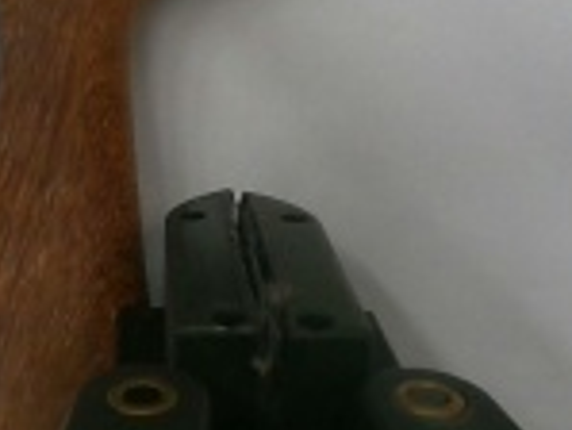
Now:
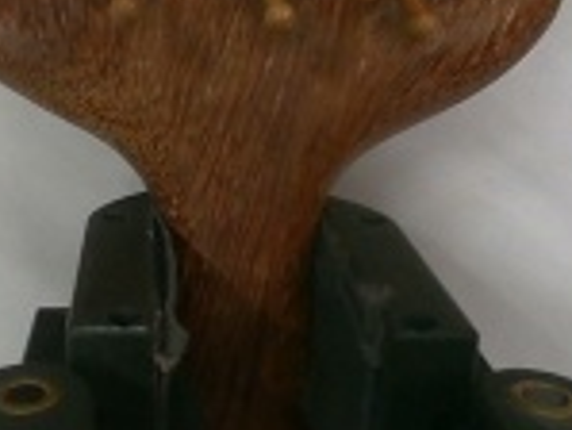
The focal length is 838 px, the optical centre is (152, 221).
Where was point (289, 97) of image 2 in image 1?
moved
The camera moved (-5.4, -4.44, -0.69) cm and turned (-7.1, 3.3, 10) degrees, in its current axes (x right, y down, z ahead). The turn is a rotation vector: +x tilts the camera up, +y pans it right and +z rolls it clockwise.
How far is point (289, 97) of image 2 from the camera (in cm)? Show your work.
In image 1: it moved, so can't triangulate
Depth ≈ 8.0 cm
